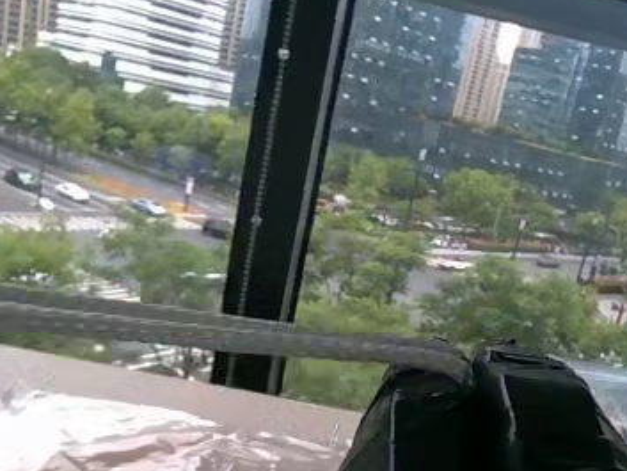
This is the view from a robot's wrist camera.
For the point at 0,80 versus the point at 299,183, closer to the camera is the point at 299,183.
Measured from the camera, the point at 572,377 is 77 millimetres away.
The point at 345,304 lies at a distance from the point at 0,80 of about 492 millimetres.
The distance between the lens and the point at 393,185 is 795 millimetres.
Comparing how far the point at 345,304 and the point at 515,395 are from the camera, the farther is the point at 345,304.
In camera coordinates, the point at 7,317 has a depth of 82 millimetres.
